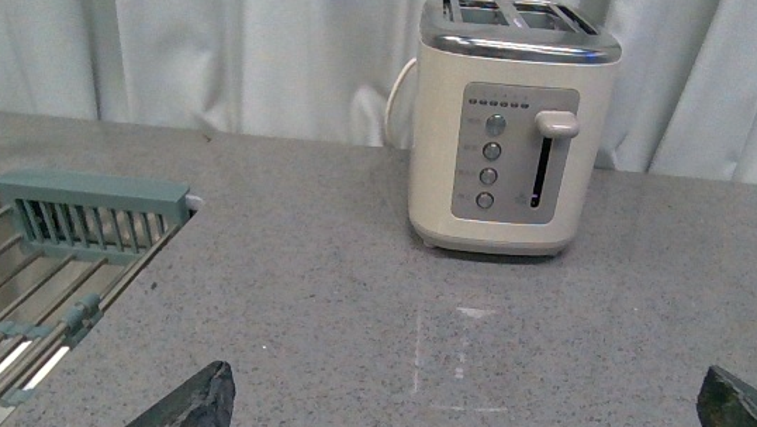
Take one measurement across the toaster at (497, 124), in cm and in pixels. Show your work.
Physical span ≈ 14.3 cm
Endpoints: (414, 119), (599, 132)
Span in the image = √((599 − 414)² + (132 − 119)²) = 185 px
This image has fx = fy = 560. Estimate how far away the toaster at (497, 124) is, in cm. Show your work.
Distance = focal length × physical span ÷ span in the image = 560 × 14.3 ÷ 185 = 43.3 cm
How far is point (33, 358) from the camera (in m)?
0.391
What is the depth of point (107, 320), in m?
0.403
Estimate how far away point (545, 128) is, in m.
0.395
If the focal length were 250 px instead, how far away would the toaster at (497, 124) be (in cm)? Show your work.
Distance = focal length × physical span ÷ span in the image = 250 × 14.3 ÷ 185 = 19.3 cm
